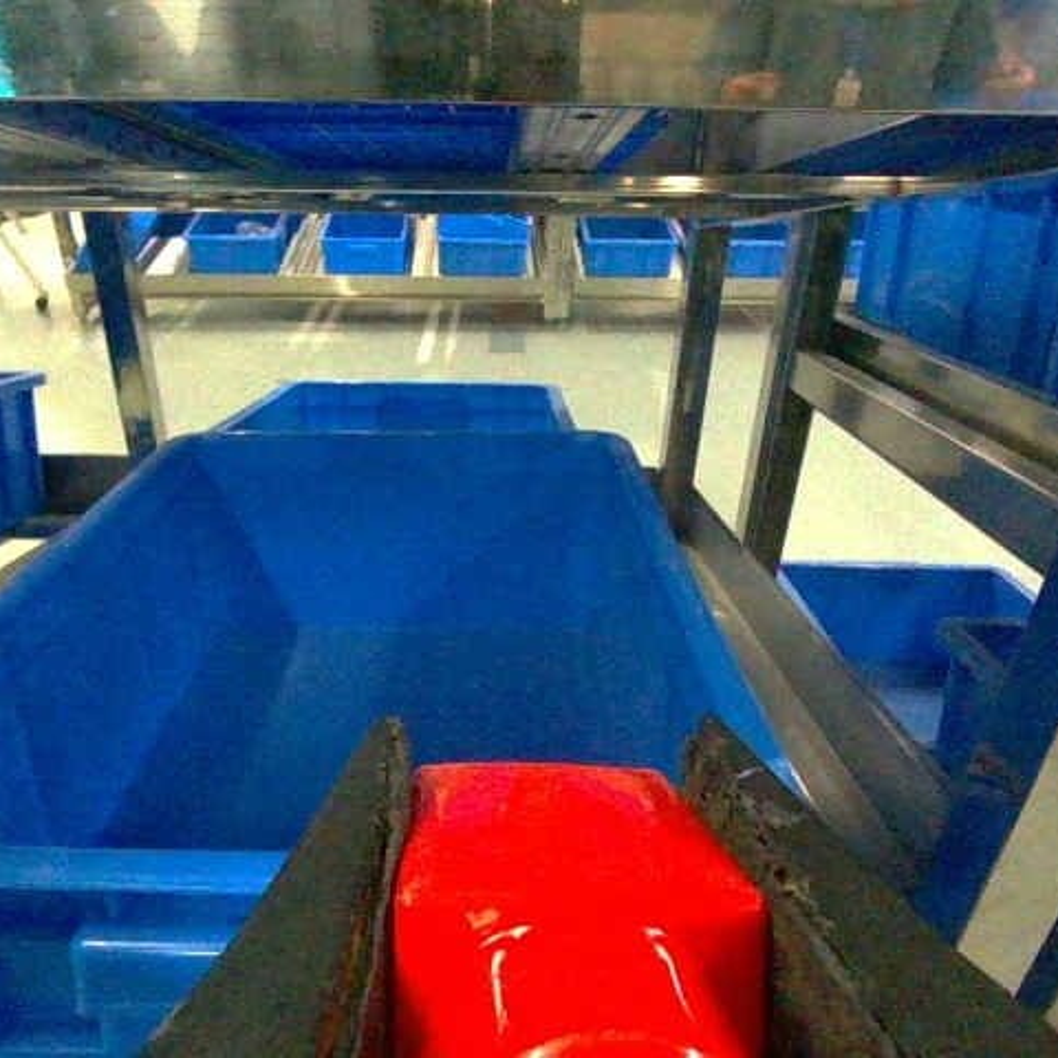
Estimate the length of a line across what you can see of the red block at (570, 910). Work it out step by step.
Actual size ~ 3.1 cm
Edge pixels: (393, 910), (765, 910)
Size in the image = 765 - 393 = 372 px
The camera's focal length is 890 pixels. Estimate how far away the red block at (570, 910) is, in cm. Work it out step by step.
Distance = focal length * actual size / size in the image = 890 * 3.1 / 372 = 7.4 cm
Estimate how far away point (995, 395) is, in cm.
67.1
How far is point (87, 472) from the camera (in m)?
1.135
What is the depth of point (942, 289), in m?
0.872
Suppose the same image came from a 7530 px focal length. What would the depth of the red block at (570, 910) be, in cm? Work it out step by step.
Distance = focal length * actual size / size in the image = 7530 * 3.1 / 372 = 62.8 cm
